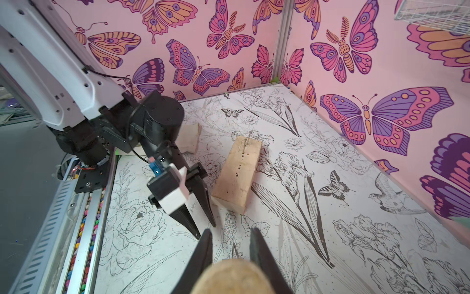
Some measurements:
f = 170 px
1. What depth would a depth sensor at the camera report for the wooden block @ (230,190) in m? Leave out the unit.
0.383
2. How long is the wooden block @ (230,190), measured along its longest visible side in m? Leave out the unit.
0.202
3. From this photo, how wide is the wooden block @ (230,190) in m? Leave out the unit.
0.080
